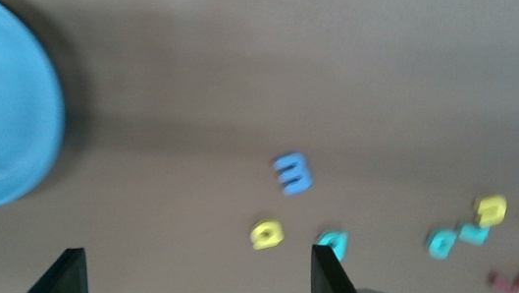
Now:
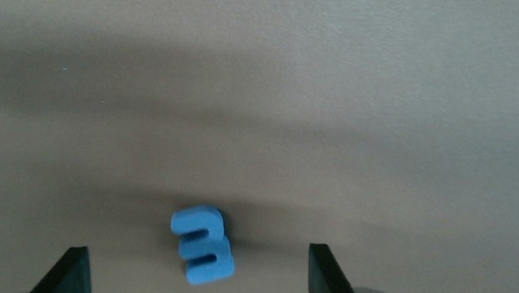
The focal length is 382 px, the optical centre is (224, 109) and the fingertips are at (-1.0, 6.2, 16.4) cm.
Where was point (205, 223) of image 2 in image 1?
[294, 161]
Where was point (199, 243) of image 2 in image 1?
[290, 172]
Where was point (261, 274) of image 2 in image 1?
[325, 186]
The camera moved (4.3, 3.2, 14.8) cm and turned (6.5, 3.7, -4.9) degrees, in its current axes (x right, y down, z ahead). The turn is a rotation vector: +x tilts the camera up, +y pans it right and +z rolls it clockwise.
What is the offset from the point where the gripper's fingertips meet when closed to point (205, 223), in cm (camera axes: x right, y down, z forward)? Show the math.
In image 1: (294, 161)
Lens distortion: small
With the camera's turn undone = (294, 161) rotated by (-6.5, -3.7, 4.9) degrees = (263, 210)
Disparity in x = 263 - 205 = 58 px
Pixels from centre = 263 - 224 = 39 px
Depth = (focal length * move right - pixels from centre * move ahead) / disparity = (382 * 4.3 - 39 * 14.8) / 58 = (1642.6 - 577.2) / 58 = 1065.4 / 58 = 18.4 cm
Right of the camera = (x - centre x) * depth / focal length = (205 - 224) * 18.4 / 382 = -0.9 cm
Down from the camera = (y - centre y) * depth / focal length = (223 - 109) * 18.4 / 382 = 5.5 cm
From the fingertips = (right, down, depth) - fingertips = (-0.9, 5.5, 18.4) - (-1.0, 6.2, 16.4) = (0.1, -0.7, 2.0) cm
Between the fingers? no
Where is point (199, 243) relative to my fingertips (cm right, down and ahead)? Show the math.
In image 1: (290, 172)
Lens distortion: small
With the camera's turn undone = (290, 172) rotated by (-6.5, -3.7, 4.9) degrees = (259, 221)
Disparity in x = 259 - 199 = 60 px
Pixels from centre = 259 - 224 = 35 px
Depth = (focal length * move right - pixels from centre * move ahead) / disparity = (382 * 4.3 - 35 * 14.8) / 60 = (1642.6 - 518) / 60 = 1124.6 / 60 = 18.7 cm
Right of the camera = (x - centre x) * depth / focal length = (199 - 224) * 18.7 / 382 = -1.2 cm
Down from the camera = (y - centre y) * depth / focal length = (243 - 109) * 18.7 / 382 = 6.6 cm
From the fingertips = (right, down, depth) - fingertips = (-1.2, 6.6, 18.7) - (-1.0, 6.2, 16.4) = (-0.2, 0.4, 2.3) cm
Between the fingers? no
